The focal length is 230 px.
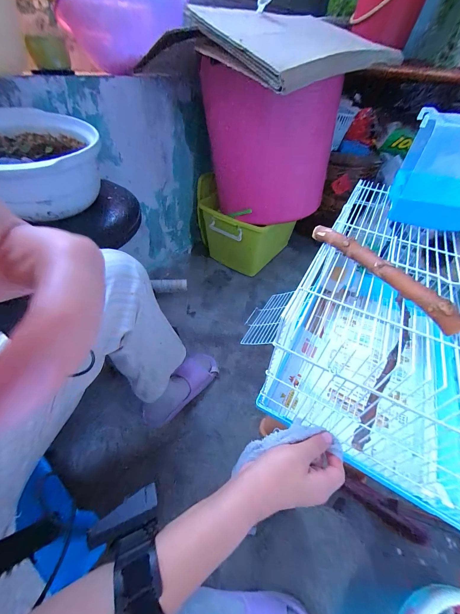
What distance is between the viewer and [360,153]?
954mm

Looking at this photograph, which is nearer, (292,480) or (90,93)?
(292,480)

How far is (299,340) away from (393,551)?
21.14 inches

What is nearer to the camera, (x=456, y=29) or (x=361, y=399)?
(x=361, y=399)

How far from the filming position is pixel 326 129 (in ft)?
2.180

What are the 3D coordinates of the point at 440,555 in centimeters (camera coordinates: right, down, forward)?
(46.6, 54.9, 54.7)

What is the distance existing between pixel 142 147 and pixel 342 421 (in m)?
1.013

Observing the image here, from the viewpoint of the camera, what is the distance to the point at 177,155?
0.871m

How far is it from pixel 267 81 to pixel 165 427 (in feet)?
2.853

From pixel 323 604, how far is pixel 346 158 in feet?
4.372

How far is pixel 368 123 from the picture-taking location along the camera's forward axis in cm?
87.9

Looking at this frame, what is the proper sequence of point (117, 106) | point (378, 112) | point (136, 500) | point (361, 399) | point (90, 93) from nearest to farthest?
point (136, 500), point (361, 399), point (90, 93), point (117, 106), point (378, 112)

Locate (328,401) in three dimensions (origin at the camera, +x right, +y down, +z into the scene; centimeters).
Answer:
(18.5, 17.6, 45.3)

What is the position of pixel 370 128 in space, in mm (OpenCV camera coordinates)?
(548, -701, 890)

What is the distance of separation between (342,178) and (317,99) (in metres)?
0.538

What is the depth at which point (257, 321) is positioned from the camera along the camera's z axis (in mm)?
603

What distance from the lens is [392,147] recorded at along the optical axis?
90.3 cm

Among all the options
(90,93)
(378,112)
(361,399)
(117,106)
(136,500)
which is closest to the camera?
(136,500)

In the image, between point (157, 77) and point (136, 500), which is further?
point (157, 77)

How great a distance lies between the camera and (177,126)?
779 millimetres

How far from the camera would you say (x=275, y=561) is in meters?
0.532

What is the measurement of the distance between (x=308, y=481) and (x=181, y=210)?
1018 mm

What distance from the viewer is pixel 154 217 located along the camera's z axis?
3.197 feet
